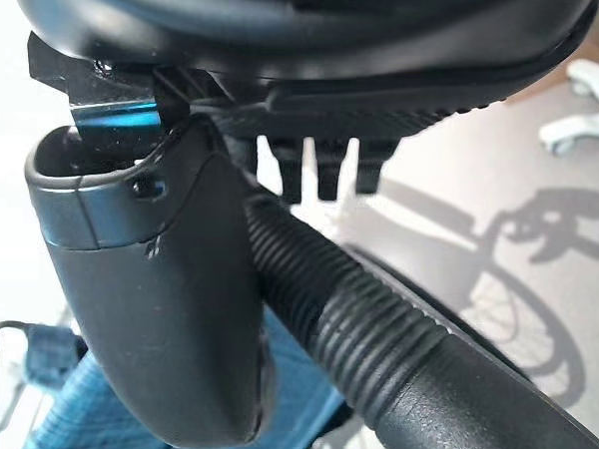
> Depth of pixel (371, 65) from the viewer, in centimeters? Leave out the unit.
5.4
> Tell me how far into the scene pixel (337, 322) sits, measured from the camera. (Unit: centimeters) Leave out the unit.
7.8
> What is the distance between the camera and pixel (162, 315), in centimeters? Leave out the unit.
6.0
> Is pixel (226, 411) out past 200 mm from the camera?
no
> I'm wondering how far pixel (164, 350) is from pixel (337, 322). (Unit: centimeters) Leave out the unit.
4.2
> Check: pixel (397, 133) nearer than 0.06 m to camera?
no
